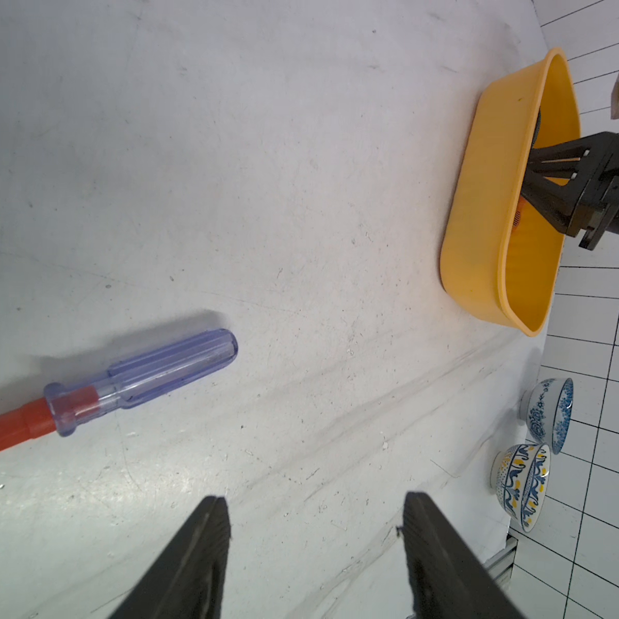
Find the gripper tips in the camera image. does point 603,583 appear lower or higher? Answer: lower
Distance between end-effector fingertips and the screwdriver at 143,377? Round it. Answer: 4in
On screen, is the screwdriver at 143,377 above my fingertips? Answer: yes
